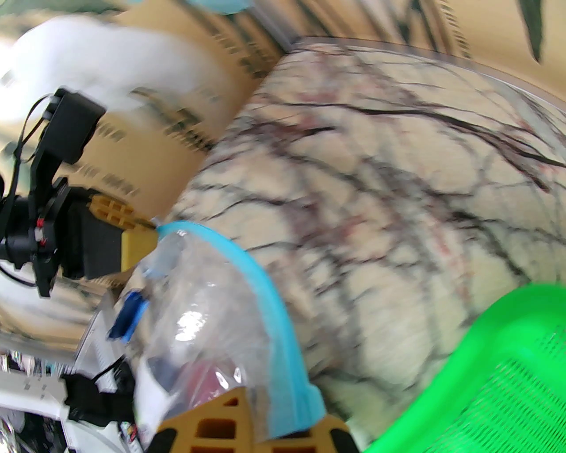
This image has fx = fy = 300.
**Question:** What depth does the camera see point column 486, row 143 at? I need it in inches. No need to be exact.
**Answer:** 9 inches.

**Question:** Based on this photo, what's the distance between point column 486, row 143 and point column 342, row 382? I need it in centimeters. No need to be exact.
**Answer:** 30 centimeters.

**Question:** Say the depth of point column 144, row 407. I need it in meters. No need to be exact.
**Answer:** 0.40 meters.

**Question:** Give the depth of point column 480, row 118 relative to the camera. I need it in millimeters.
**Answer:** 243 millimeters.

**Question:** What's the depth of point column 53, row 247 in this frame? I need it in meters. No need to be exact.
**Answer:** 0.17 meters.

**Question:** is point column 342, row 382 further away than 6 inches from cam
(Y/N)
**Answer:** Y.

